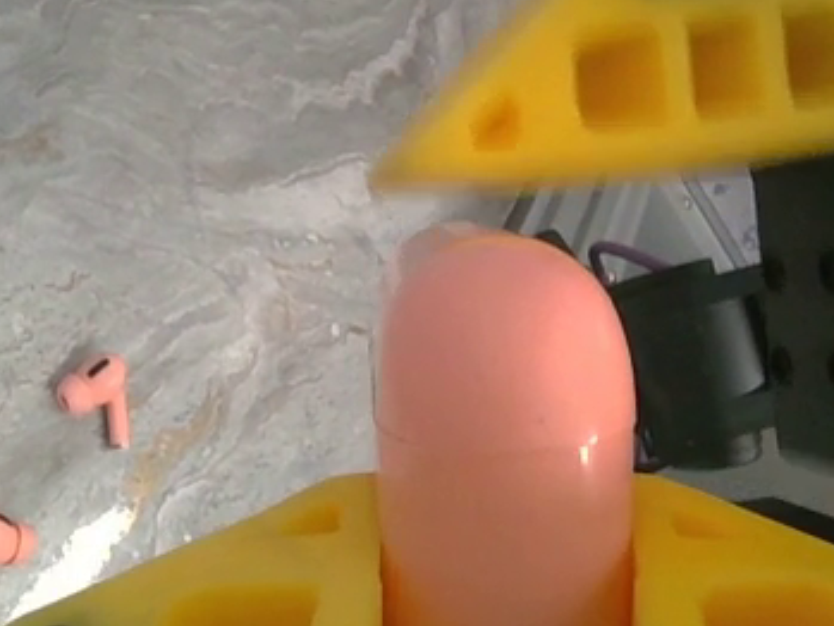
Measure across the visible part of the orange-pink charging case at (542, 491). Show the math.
True size ~ 2.0 cm
Edges: (378, 491), (632, 491)
Apparent size = 632 - 378 = 254 px
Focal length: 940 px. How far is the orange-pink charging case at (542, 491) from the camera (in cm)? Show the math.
Depth = focal length * true size / apparent size = 940 * 2.0 / 254 = 7.4 cm
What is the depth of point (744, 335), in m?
0.39
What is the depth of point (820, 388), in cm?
15.6
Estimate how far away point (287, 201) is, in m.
0.40
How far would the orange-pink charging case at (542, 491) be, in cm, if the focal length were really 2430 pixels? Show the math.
Depth = focal length * true size / apparent size = 2430 * 2.0 / 254 = 19.1 cm
